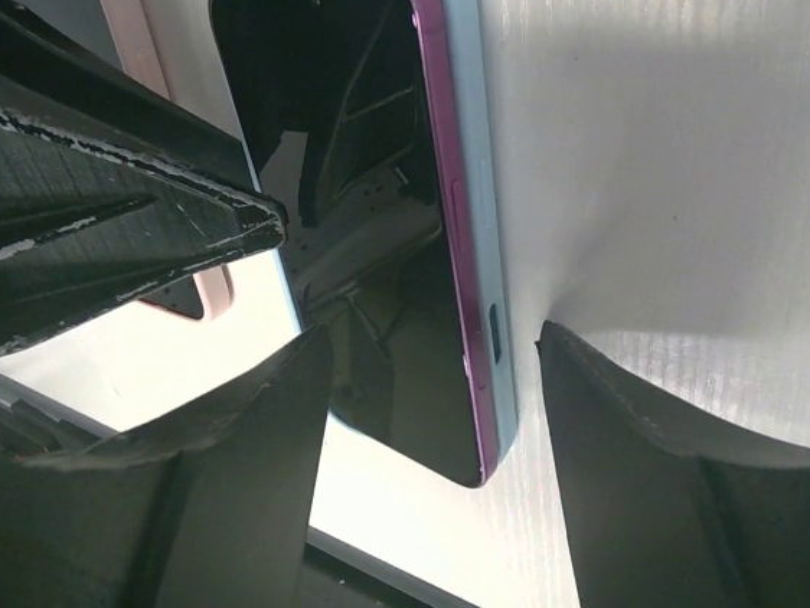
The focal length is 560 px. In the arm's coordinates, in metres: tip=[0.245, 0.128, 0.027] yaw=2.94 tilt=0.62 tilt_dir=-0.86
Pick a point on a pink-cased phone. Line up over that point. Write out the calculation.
Pink-cased phone: pixel (124, 25)
Spot straight below the gripper: (436, 336)
Gap right in the image: about -0.109 m
Gap up in the image: about 0.071 m
Image right, in the arm's axes = (cos(yaw), sin(yaw)) = (cos(2.94), sin(2.94)) = (-0.980, 0.200)
Image up, in the arm's axes = (-sin(yaw), cos(yaw)) = (-0.200, -0.980)
Move = gap right * image right + gap up * image up = -0.109 * (-0.980, 0.200) + 0.071 * (-0.200, -0.980) = (0.093, -0.091) m
Target = tip + move = (0.245, 0.128) + (0.093, -0.091) = (0.338, 0.037) m
Distance to move = sqrt(0.093^2 + (-0.091)^2) = 0.130 m
Lined up to begin with (within 0.02 m)? 0.130 >= 0.02, so no
